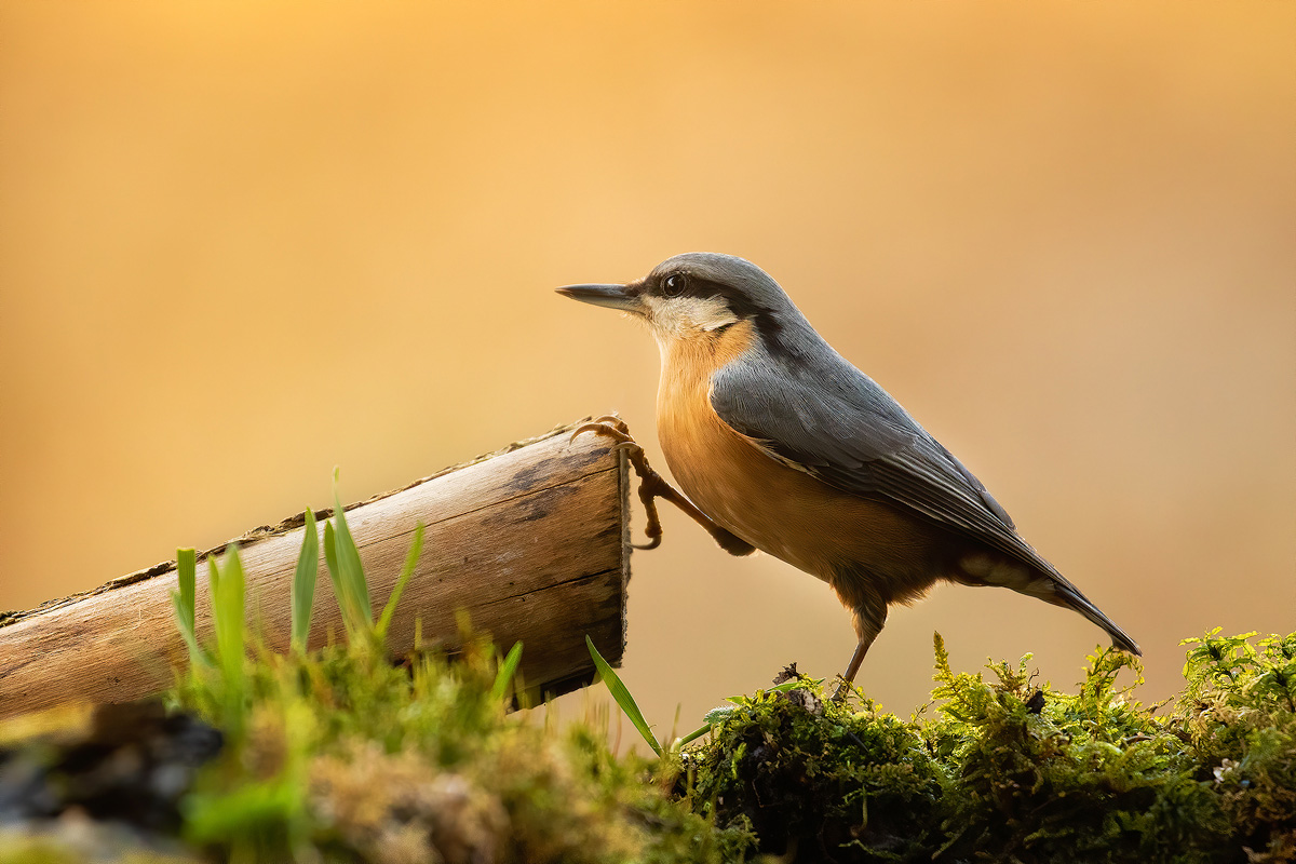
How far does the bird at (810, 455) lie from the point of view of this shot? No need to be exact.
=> Roughly 24cm
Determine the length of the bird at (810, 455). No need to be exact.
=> Roughly 14cm
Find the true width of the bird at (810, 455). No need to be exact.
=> Roughly 5cm
